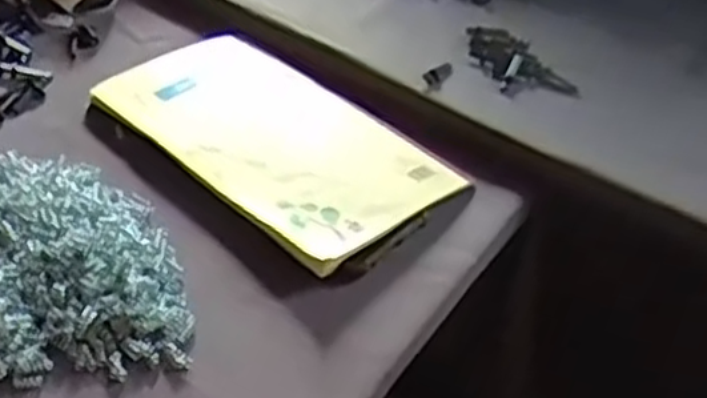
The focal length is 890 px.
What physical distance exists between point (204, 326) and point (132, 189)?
10.9 cm

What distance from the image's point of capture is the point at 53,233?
448mm

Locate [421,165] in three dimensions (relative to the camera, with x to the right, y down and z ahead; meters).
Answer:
(0.041, -0.020, 0.568)

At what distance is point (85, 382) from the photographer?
1.335ft

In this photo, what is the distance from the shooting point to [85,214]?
464 mm

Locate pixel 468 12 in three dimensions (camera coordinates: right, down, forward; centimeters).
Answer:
(8.6, -14.3, 72.0)

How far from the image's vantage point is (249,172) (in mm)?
526

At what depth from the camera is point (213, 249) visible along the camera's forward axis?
19.27 inches

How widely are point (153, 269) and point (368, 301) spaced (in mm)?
115

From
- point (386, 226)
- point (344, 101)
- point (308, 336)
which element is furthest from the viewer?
point (344, 101)

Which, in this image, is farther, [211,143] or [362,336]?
[211,143]

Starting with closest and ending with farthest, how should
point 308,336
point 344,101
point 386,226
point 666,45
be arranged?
1. point 308,336
2. point 386,226
3. point 344,101
4. point 666,45

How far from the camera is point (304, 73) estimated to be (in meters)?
0.632

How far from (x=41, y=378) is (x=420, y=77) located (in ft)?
1.090

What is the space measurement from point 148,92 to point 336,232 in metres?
0.169

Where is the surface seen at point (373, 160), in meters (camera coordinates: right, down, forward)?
(0.012, -0.024, 0.564)

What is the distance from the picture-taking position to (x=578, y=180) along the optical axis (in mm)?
571

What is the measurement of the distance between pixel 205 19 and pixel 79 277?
306 millimetres

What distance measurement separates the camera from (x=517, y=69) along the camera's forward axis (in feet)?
2.122

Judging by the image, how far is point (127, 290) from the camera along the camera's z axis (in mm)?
440

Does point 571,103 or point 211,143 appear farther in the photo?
point 571,103

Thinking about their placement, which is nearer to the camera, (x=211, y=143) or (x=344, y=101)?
(x=211, y=143)
